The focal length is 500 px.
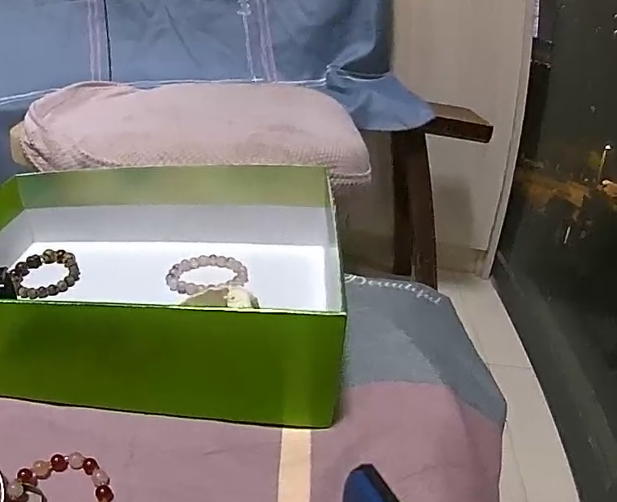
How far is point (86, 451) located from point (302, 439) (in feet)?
0.37

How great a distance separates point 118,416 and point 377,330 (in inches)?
6.62

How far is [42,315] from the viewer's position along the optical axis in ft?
0.71

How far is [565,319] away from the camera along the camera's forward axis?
37.75 inches

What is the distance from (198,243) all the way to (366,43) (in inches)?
28.97

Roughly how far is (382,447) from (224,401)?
84mm

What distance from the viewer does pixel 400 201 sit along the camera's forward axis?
1146 mm

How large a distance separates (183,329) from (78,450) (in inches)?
3.46

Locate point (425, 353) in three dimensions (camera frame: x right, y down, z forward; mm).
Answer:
(74, 60, 303)

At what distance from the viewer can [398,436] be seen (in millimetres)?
246

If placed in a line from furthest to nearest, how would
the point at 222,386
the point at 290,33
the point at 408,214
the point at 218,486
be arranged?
1. the point at 408,214
2. the point at 290,33
3. the point at 222,386
4. the point at 218,486

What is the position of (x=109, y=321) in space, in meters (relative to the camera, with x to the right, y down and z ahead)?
(-0.092, 0.032, 0.217)

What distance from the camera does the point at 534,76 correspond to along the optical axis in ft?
3.46

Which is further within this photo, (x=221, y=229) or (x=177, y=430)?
(x=221, y=229)

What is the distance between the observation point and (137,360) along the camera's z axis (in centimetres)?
22.8

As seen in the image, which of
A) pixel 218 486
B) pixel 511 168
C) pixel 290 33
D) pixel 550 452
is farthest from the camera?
pixel 511 168

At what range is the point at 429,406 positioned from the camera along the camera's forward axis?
26.5 centimetres

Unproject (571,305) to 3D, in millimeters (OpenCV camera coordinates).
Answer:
(560, 84, 948)

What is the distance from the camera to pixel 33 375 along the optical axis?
0.23 meters

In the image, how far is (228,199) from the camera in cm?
40.3

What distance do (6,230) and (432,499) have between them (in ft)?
1.25

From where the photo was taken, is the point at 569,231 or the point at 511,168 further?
the point at 511,168

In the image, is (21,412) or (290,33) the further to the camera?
(290,33)
